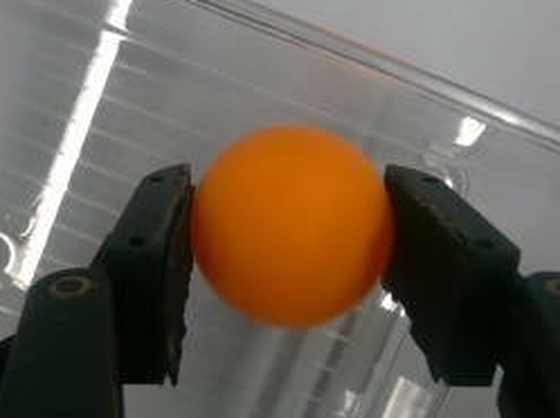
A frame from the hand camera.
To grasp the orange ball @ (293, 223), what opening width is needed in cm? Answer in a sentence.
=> To fit around the orange ball @ (293, 223), the fingers should spread 3.4 centimeters.
